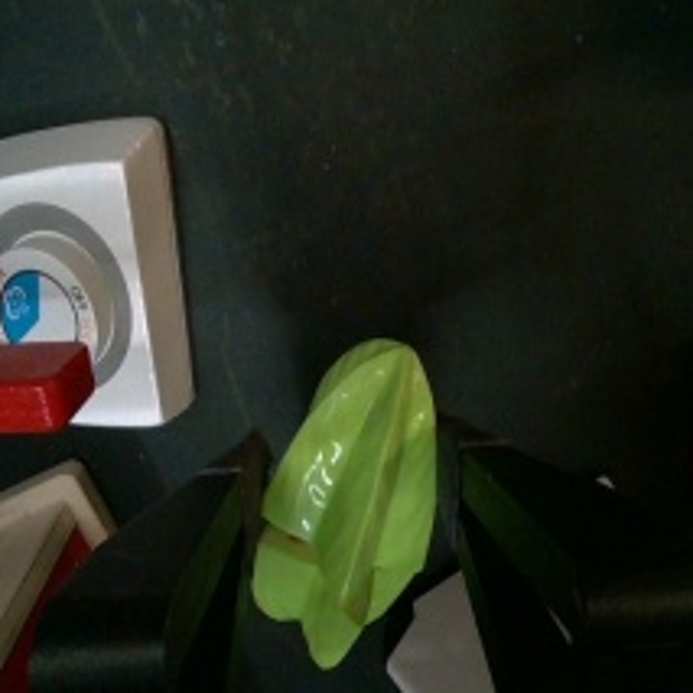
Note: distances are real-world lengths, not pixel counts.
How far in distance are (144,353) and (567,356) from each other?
143 mm

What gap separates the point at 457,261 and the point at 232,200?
0.074 metres

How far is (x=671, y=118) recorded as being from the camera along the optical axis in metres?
0.155

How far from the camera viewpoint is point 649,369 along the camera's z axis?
18.5cm

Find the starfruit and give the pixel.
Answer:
(343, 528)

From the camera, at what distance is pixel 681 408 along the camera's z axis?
0.191m

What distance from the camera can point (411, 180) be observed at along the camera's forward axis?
16.1 centimetres

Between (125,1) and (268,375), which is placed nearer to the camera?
(125,1)

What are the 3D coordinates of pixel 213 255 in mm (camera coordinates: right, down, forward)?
(-44, -22, 168)

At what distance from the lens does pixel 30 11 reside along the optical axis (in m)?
0.144

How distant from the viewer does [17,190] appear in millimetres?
136

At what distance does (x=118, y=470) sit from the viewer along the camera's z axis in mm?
197

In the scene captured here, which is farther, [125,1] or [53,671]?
[125,1]

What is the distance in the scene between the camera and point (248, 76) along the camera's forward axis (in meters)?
0.150

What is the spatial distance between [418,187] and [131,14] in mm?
91

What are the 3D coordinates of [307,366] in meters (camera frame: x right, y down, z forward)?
(-0.014, 0.005, 0.183)

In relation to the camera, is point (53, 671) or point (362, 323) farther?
point (362, 323)
